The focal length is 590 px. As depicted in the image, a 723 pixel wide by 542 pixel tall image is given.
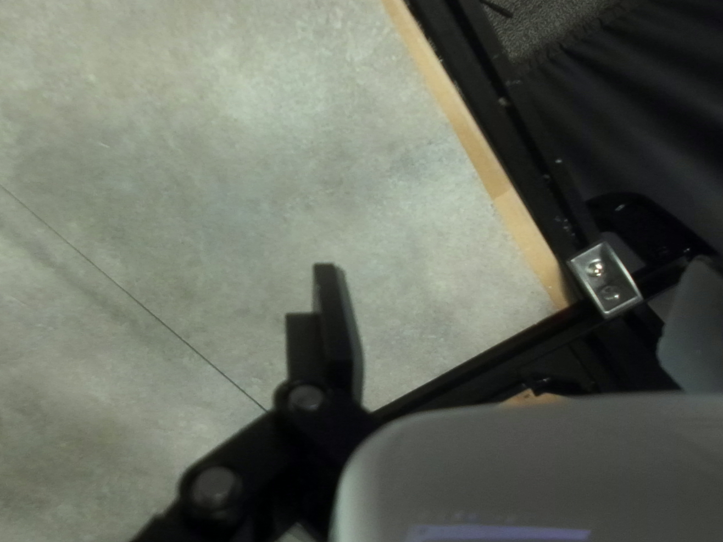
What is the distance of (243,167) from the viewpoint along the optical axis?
245 mm

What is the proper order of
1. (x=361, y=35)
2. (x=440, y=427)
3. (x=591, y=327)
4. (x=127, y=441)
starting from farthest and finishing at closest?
(x=127, y=441) > (x=591, y=327) > (x=361, y=35) > (x=440, y=427)

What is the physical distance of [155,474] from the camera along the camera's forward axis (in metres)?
0.35

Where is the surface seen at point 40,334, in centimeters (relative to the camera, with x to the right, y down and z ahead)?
(-15.9, 3.1, 27.7)

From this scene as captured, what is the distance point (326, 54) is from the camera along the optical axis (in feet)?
0.74

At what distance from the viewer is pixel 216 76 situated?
0.730 ft

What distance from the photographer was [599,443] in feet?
0.26

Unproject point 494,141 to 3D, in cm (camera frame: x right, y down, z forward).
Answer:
(5.6, -5.5, 26.0)

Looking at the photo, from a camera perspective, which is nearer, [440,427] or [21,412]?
[440,427]

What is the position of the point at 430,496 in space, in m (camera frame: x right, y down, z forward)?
(0.008, 0.027, 0.072)

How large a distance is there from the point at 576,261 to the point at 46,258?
0.25m

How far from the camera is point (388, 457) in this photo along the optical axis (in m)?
0.08

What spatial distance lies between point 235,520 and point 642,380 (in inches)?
9.31

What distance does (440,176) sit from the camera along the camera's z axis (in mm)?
261

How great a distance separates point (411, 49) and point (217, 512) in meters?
0.19

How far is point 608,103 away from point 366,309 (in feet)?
2.41

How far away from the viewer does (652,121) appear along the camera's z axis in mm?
811

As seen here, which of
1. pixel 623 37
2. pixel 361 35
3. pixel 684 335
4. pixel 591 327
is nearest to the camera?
pixel 684 335

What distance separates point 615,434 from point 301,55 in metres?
0.18

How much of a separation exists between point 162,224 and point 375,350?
12.8 cm

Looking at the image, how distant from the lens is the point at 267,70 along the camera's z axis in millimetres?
224

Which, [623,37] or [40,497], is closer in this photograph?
[40,497]

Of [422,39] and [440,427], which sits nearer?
[440,427]
